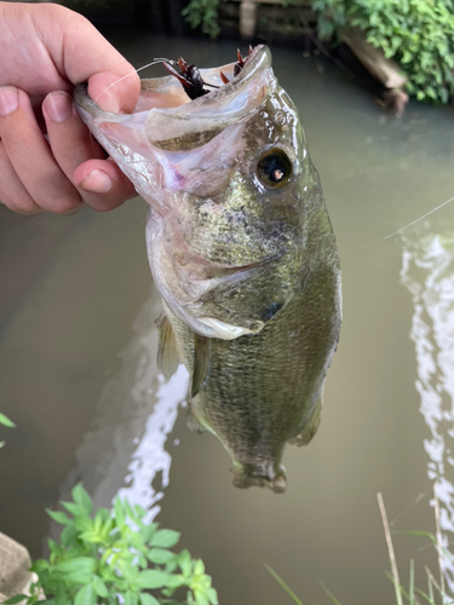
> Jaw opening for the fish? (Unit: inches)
3.9
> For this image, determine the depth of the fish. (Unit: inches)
9.8
